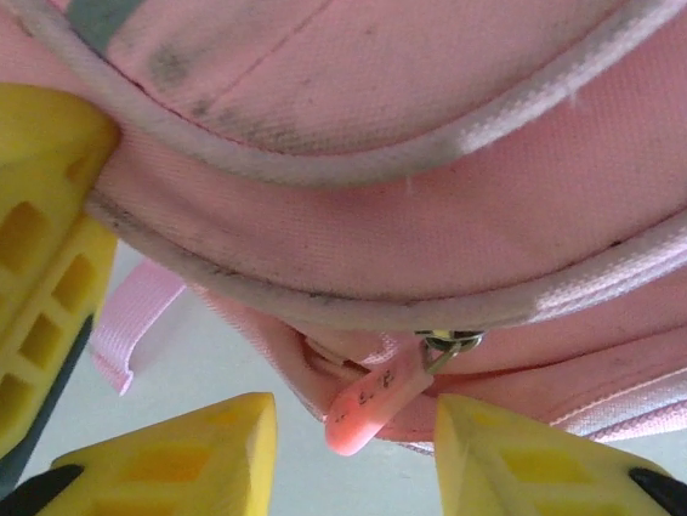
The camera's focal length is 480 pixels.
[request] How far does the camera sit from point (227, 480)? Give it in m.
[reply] 0.065 m.
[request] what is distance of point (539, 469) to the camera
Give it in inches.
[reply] Estimated at 2.9 in.
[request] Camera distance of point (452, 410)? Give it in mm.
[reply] Roughly 84 mm from the viewpoint.
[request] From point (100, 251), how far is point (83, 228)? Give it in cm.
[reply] About 0.8 cm apart.
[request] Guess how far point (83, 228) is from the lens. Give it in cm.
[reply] Approximately 8.7 cm.
